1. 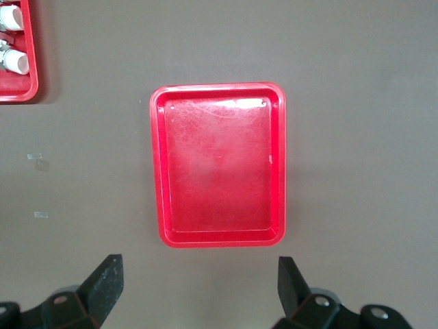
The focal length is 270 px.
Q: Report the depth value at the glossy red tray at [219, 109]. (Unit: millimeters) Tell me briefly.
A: About 547 mm.
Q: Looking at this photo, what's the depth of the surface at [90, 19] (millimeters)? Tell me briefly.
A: About 527 mm.
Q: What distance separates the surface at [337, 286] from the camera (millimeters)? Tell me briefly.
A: Maybe 601 mm.
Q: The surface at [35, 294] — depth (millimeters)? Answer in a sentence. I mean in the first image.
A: I'd estimate 622 mm.
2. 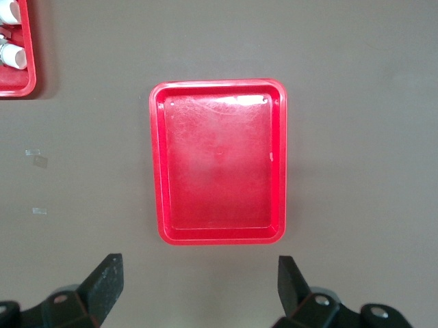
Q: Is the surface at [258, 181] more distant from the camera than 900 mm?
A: nope
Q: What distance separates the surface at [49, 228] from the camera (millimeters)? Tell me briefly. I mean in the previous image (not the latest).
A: 596 mm, roughly.
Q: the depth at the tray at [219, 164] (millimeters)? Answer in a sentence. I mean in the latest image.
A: It's roughly 560 mm from the lens.
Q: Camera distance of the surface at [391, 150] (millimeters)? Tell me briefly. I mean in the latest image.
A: Somewhere near 545 mm.
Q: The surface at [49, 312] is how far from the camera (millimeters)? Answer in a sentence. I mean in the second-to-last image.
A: The surface at [49, 312] sits about 99 mm away.
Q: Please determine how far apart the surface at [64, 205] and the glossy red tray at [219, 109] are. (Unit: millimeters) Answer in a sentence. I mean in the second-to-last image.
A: I get 404 mm.
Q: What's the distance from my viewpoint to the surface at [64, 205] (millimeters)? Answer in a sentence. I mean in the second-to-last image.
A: It's roughly 588 mm from the lens.
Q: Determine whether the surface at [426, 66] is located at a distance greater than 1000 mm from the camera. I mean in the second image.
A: nope
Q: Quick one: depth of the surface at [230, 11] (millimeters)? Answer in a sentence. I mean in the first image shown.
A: I'd say 518 mm.
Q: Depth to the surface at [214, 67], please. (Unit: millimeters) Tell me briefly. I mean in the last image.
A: Around 528 mm.
